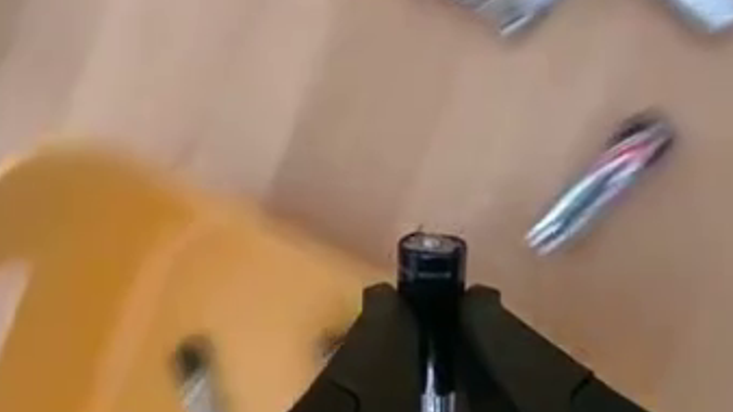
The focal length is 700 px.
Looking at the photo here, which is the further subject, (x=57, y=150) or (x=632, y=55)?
(x=632, y=55)

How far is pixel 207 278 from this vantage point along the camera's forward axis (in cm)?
25.1

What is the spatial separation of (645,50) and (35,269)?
0.200 meters

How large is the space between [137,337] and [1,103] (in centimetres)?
11.0

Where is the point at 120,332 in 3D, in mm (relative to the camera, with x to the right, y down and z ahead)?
(-90, 46, 257)

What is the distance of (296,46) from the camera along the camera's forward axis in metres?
0.247

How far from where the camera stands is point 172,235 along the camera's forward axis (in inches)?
10.03

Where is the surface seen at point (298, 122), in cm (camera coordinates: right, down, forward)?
(-2.4, -2.9, 24.6)

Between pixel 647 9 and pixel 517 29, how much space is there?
40mm

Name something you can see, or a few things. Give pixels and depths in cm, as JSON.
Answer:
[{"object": "yellow tray", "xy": [83, 358], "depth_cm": 25.4}]

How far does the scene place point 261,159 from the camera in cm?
24.9

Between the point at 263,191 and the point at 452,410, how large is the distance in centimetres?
16.5

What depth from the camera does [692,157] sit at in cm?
21.3

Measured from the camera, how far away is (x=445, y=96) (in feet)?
0.764

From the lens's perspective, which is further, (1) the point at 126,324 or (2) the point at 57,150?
(1) the point at 126,324

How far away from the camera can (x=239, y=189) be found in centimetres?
25.1

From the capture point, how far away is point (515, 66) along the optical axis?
227mm

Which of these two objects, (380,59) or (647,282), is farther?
(380,59)
